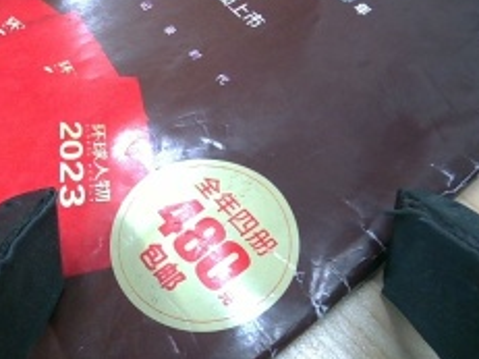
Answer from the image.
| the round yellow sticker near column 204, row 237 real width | 0.04 metres |
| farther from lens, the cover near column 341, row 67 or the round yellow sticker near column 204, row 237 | The cover |
